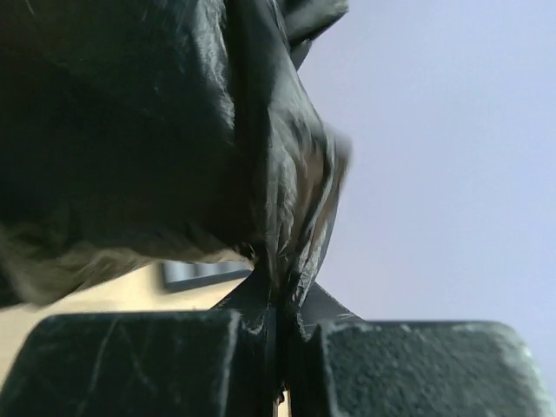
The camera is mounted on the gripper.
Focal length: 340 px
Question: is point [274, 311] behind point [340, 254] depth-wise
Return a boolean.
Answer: False

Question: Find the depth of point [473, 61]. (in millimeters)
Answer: 636mm

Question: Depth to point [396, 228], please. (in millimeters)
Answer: 698mm

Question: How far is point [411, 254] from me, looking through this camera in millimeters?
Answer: 686mm

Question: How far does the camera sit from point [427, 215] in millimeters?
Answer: 673mm

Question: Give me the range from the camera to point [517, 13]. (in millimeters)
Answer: 605mm

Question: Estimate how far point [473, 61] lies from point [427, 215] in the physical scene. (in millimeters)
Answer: 301mm

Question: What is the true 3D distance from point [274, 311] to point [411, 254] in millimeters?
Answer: 660mm

